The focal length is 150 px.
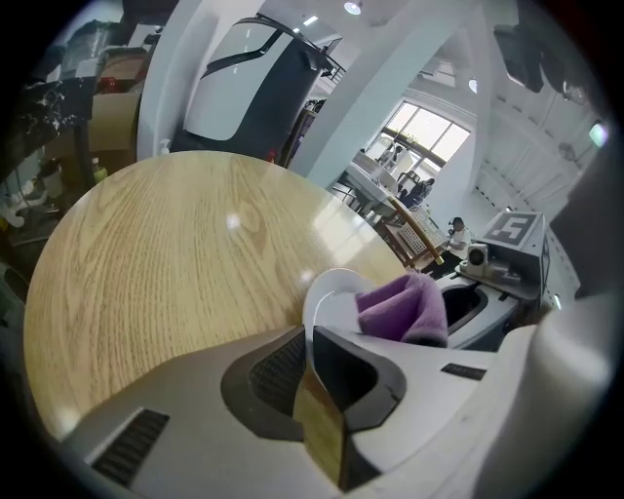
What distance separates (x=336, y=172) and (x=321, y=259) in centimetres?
74.8

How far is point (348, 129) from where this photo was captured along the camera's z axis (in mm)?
578

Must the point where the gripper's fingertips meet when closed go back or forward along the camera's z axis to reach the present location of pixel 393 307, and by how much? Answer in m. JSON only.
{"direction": "back", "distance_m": 0.033}

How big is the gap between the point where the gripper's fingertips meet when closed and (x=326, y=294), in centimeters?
4.2

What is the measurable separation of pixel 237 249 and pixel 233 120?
98.1 centimetres

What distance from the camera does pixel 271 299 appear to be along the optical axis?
0.117m

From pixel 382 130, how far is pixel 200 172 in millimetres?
7358

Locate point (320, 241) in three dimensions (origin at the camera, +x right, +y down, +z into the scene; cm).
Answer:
(1.2, -1.1, 21.4)

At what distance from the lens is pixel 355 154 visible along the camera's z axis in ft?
2.317

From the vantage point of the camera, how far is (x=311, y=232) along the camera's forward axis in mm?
218

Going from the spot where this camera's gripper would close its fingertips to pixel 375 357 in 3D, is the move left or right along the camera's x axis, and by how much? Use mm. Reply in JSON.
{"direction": "right", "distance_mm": 22}

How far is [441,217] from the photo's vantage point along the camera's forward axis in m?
3.615

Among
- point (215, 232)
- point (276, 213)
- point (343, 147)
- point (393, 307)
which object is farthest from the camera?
point (343, 147)

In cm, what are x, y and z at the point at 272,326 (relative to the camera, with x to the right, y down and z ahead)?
(-3.0, 5.9, 10.2)

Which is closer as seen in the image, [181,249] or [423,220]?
[181,249]

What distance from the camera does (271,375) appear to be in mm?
63

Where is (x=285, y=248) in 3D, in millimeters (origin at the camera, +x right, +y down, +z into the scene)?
(-31, -1, 167)

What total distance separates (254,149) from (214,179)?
891 mm

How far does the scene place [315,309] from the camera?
13.7 centimetres

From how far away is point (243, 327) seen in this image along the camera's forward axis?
0.090 m

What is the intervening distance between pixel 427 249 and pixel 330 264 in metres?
0.577

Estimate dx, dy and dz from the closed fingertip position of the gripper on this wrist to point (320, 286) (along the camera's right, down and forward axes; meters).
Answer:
(0.000, -0.015, 0.039)

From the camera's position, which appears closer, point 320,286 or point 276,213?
point 320,286

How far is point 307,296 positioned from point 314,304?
13mm

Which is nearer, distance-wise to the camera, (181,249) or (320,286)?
(181,249)

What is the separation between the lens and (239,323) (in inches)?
3.58

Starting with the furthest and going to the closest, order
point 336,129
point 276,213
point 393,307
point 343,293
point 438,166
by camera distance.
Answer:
1. point 438,166
2. point 336,129
3. point 276,213
4. point 343,293
5. point 393,307
